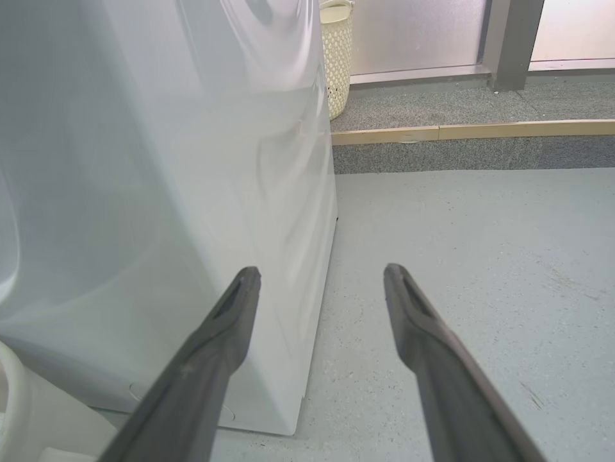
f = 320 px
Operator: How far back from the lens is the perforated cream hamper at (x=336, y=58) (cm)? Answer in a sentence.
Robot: The perforated cream hamper at (x=336, y=58) is at a depth of 72.1 cm.
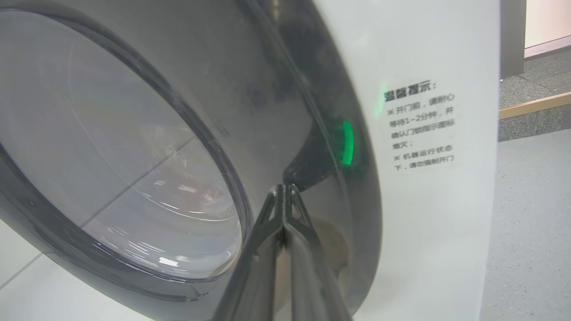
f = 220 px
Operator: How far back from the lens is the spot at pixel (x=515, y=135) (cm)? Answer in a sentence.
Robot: The spot at pixel (x=515, y=135) is at a depth of 66.5 cm.
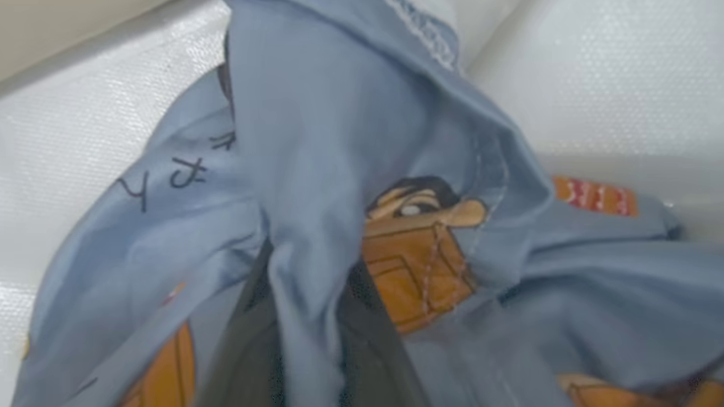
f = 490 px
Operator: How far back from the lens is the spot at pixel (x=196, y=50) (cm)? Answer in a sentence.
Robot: The spot at pixel (x=196, y=50) is at a depth of 13.8 cm.
